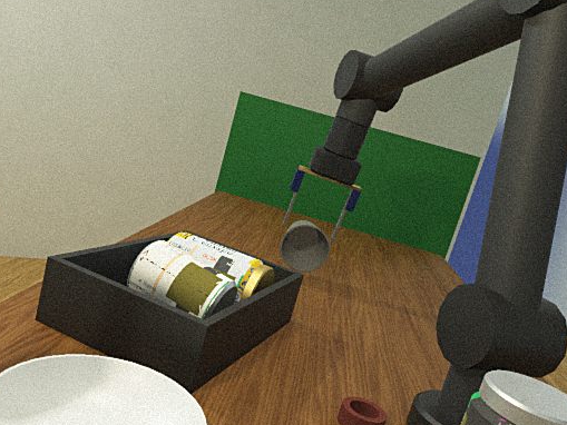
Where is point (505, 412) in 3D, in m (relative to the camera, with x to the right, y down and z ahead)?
(0.141, 0.127, 0.364)

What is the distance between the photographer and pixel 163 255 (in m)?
0.64

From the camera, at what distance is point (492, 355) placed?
538mm

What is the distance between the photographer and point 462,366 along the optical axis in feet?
1.83

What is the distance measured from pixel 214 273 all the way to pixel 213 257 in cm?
10.4

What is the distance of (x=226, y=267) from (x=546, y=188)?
0.38 meters

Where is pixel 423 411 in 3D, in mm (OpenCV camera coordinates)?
(144, 205, 586)

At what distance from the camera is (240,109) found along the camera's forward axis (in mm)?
1780

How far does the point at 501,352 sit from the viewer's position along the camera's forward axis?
53.8 centimetres

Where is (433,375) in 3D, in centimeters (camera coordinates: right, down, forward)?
(20.7, 22.5, 78.5)

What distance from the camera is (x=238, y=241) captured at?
4.011 feet

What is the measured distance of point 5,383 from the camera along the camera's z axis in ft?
1.42

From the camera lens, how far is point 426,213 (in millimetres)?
1773

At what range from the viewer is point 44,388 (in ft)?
1.52
